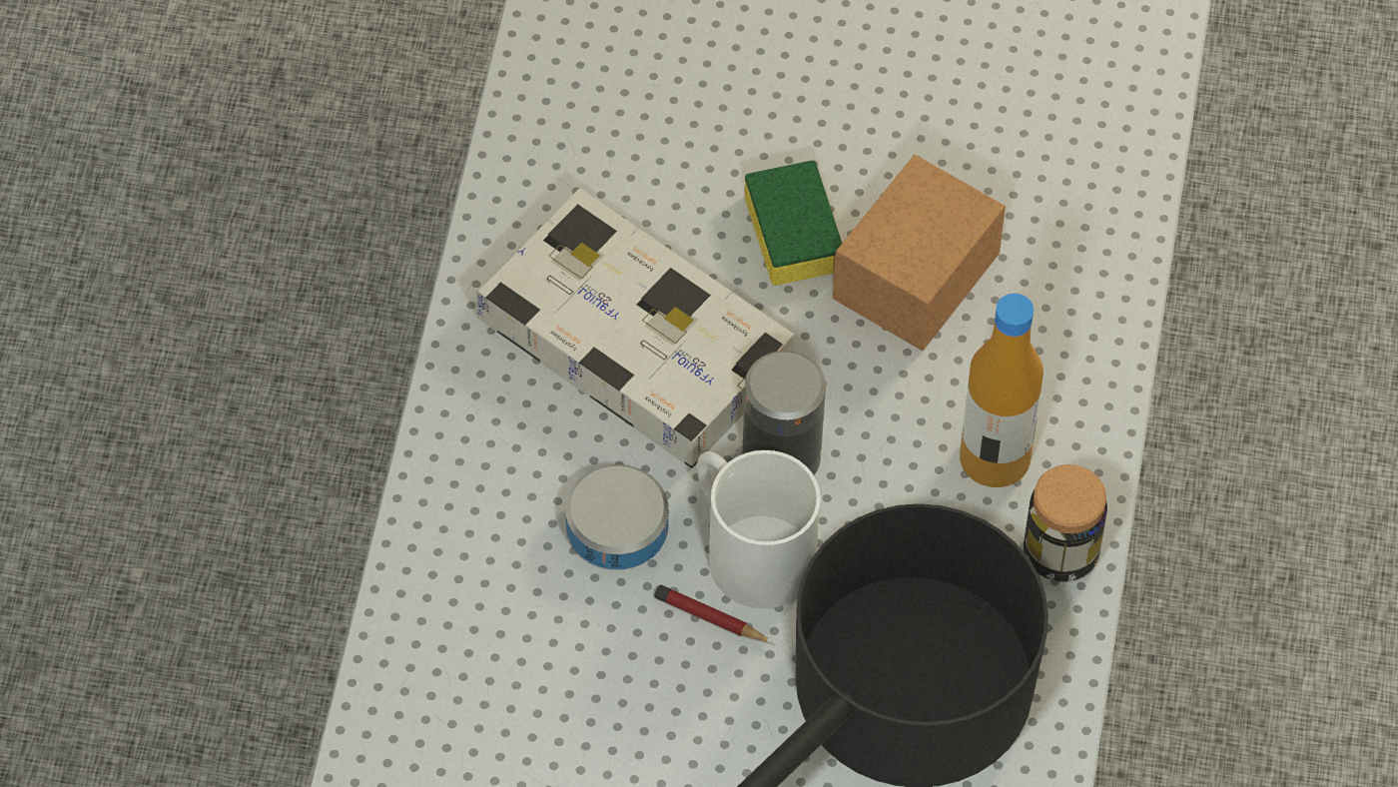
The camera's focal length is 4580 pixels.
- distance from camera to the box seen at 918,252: 385 cm
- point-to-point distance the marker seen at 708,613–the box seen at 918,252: 36 cm
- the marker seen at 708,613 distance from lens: 375 cm
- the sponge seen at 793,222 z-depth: 392 cm
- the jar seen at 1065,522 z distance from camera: 370 cm
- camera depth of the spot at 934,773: 366 cm
